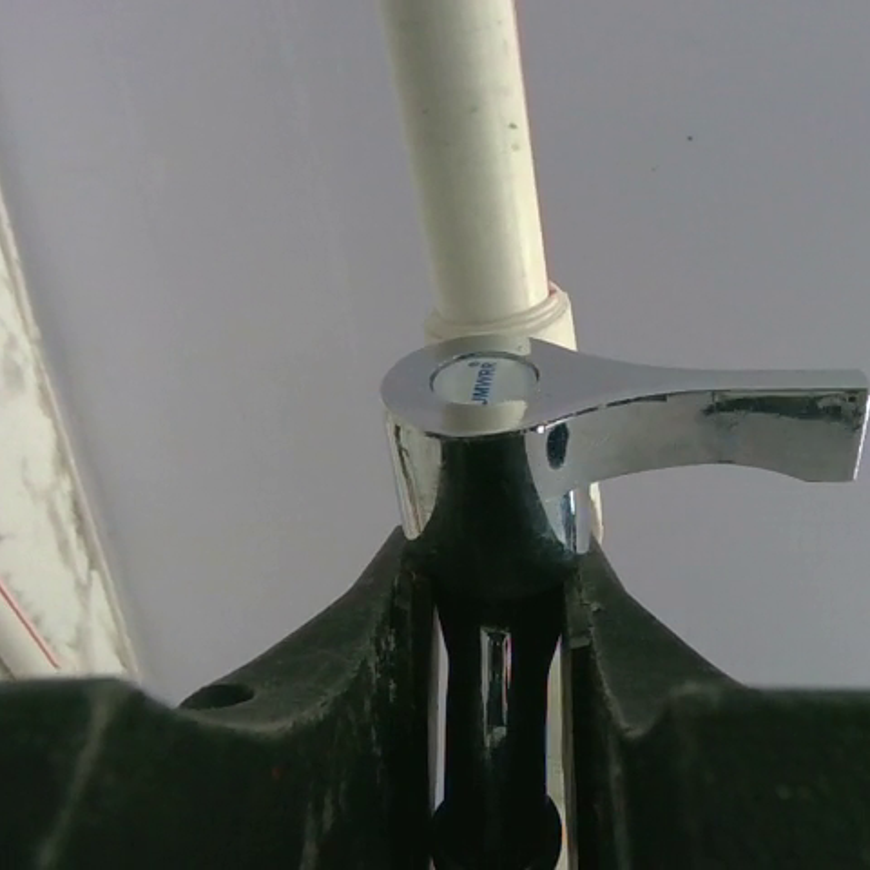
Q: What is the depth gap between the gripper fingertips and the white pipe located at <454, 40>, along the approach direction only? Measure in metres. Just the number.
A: 0.057
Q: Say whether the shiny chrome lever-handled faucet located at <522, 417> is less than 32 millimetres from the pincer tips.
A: No
